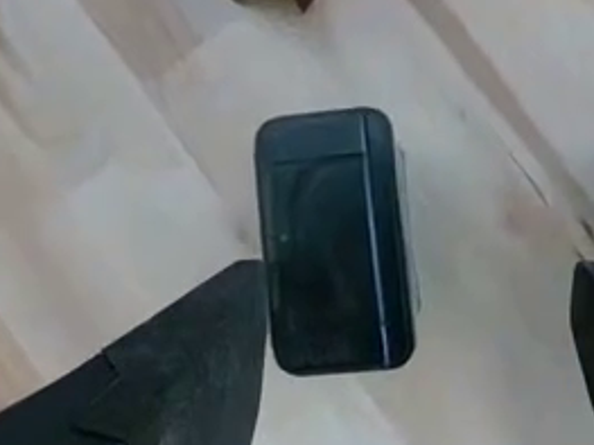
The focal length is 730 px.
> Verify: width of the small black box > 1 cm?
Yes
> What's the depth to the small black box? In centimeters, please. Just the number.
15.8
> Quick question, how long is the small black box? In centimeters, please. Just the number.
5.7
